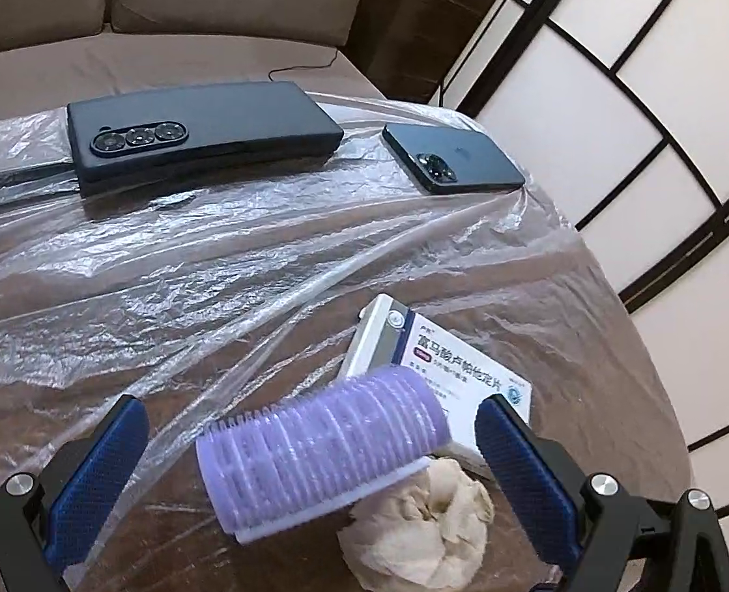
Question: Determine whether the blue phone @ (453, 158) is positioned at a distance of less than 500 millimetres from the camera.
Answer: Yes.

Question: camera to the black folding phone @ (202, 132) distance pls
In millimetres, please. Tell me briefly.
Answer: The range from the camera to the black folding phone @ (202, 132) is 166 millimetres.

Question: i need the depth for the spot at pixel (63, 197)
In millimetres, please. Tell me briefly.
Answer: The spot at pixel (63, 197) lies at roughly 132 millimetres from the camera.

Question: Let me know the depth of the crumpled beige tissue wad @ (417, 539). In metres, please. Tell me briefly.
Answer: The camera sees the crumpled beige tissue wad @ (417, 539) at a depth of 0.106 metres.

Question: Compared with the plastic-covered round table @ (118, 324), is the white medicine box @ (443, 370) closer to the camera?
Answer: No.

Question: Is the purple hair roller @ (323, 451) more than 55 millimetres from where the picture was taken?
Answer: Yes.

